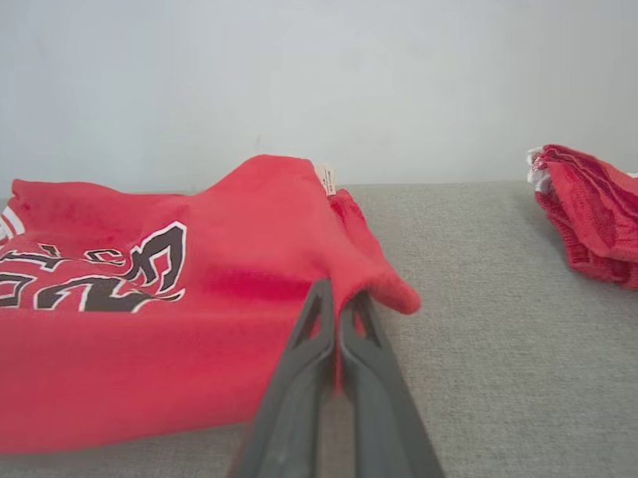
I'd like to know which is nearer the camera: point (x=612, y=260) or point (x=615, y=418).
point (x=615, y=418)
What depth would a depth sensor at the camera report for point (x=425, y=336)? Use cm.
21.6
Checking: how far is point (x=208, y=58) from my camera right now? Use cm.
51.2
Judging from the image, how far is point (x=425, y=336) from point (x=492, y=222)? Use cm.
15.0
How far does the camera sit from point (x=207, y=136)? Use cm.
56.4
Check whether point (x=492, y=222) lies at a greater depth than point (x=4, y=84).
no
